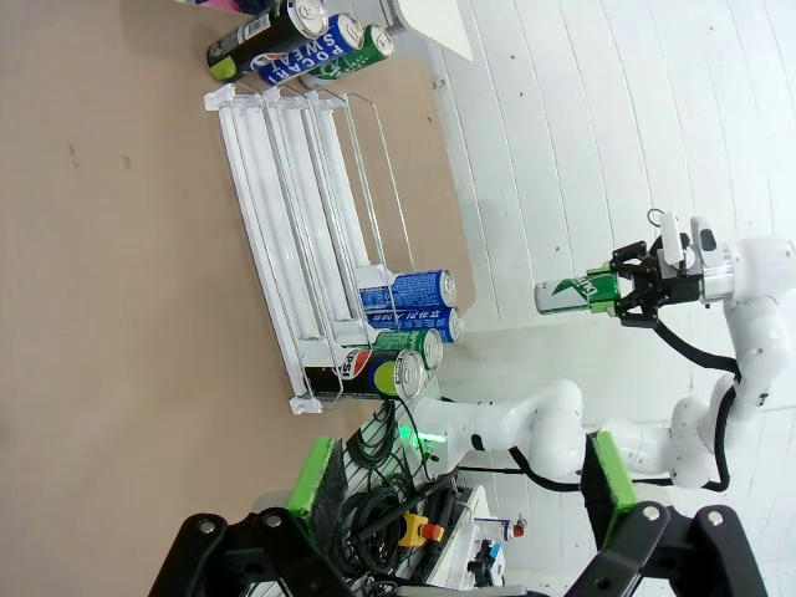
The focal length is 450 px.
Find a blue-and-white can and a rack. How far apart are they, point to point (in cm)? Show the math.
Blue-and-white can: pixel (424, 289), depth ≈ 58.4 cm
Rack: pixel (314, 264), depth ≈ 55.8 cm
Difference in the image plane ≈ 14.3 cm
Depth difference = 58.4 − 55.8 = 2.6 cm
Distance = √(difference in the image plane² + depth difference²) = √(14.3² + 2.6²) = 14.5 cm
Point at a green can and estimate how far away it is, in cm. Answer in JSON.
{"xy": [377, 49], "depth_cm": 50.5}
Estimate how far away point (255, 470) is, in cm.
45.8
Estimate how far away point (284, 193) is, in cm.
52.4
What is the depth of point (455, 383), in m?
2.23
